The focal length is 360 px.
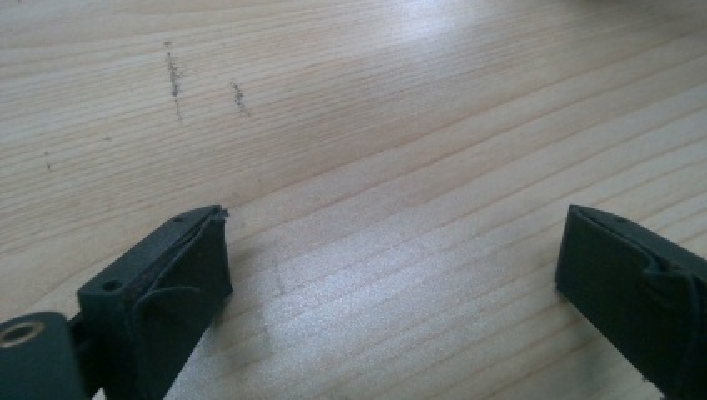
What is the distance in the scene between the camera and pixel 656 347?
63 millimetres

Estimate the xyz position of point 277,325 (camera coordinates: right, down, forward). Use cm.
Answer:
(-2.0, 3.3, 9.5)

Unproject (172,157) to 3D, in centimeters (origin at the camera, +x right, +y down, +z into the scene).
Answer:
(-5.9, -1.4, 11.8)

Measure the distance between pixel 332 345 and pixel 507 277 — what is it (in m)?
0.05

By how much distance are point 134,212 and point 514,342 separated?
0.377 ft

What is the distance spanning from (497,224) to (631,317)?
45 mm

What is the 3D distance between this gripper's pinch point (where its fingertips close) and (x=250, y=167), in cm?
4.6

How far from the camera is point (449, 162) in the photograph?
4.65 inches

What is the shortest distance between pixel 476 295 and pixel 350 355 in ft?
0.12

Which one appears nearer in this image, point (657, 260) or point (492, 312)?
point (657, 260)

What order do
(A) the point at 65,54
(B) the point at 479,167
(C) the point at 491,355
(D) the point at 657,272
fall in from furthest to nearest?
(A) the point at 65,54, (B) the point at 479,167, (C) the point at 491,355, (D) the point at 657,272

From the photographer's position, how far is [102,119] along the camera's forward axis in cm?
12.5

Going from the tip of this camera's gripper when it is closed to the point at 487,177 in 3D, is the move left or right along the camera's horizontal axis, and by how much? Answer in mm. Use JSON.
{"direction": "right", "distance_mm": 33}

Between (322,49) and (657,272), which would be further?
(322,49)

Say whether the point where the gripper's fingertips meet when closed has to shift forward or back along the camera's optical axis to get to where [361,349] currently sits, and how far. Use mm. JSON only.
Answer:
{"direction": "back", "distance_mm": 21}

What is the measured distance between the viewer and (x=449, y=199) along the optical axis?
112mm

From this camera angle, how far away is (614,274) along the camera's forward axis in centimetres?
7.0

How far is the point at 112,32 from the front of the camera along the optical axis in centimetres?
14.4

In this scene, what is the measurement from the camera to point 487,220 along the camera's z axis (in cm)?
10.9

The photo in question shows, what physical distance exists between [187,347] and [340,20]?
131mm

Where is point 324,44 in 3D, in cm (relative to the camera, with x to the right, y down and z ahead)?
(-1.2, -6.1, 14.1)

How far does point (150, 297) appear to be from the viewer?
0.199 feet

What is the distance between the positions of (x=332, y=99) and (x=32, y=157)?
101 mm

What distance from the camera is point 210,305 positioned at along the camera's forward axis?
8.0 centimetres

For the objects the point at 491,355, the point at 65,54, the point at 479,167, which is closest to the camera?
the point at 491,355

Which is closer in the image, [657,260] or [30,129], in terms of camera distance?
[657,260]

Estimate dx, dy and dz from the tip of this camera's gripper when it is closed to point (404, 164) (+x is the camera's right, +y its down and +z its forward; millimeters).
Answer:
(7, -19, 4)
